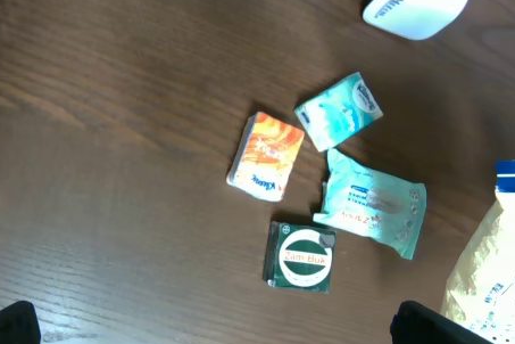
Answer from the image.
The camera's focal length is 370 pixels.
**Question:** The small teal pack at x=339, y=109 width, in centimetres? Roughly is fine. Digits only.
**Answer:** 5

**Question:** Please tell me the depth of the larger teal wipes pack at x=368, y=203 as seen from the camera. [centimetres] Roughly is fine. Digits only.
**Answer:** 37

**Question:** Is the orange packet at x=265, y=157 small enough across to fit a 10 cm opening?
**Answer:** yep

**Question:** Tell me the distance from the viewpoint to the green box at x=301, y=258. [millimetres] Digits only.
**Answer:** 359

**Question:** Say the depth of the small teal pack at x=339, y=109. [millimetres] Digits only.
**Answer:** 368

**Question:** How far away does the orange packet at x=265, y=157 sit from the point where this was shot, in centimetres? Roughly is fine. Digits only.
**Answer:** 35

